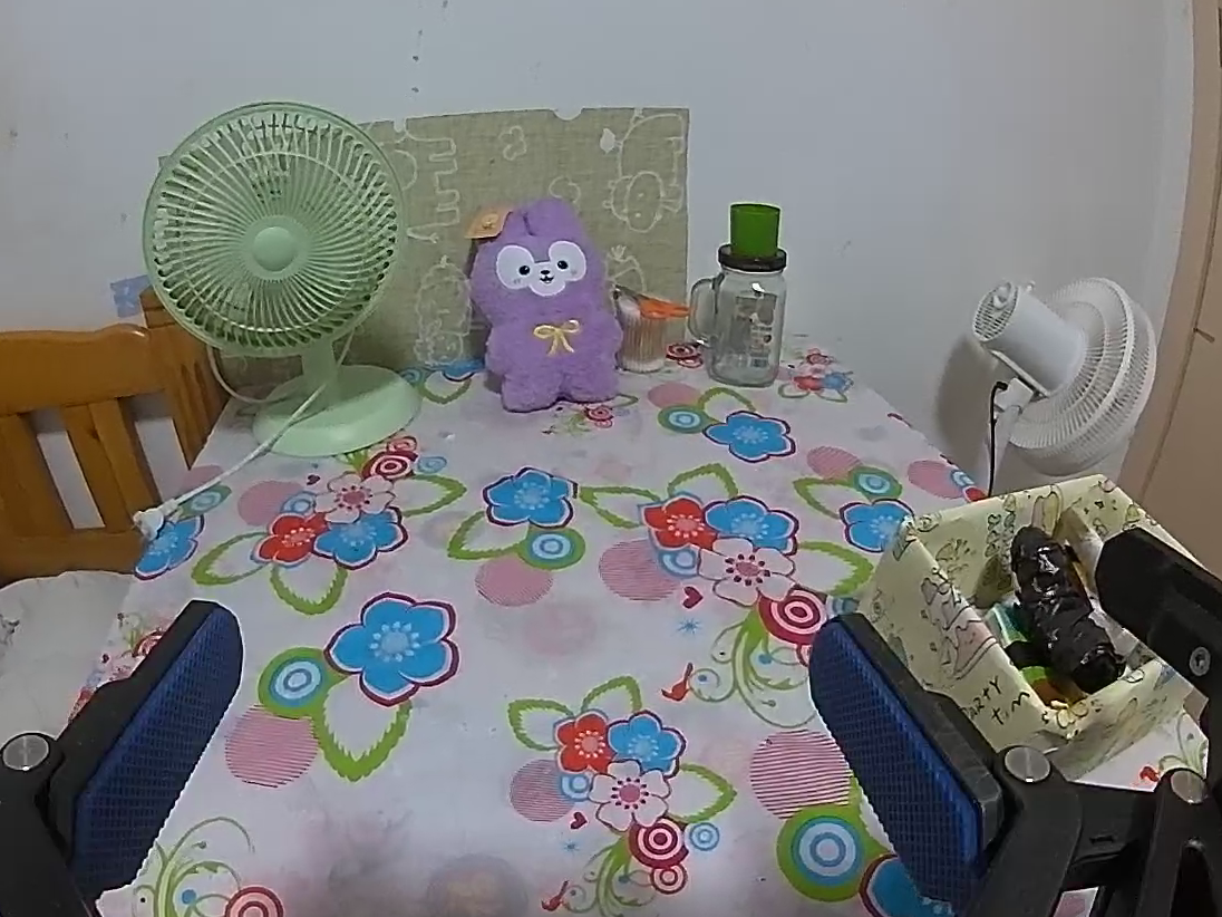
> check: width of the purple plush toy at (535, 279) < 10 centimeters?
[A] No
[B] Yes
[A]
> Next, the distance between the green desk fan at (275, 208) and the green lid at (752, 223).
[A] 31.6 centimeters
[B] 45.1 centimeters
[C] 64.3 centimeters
[B]
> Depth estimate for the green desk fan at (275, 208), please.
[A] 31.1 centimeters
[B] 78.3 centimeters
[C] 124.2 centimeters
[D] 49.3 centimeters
[D]
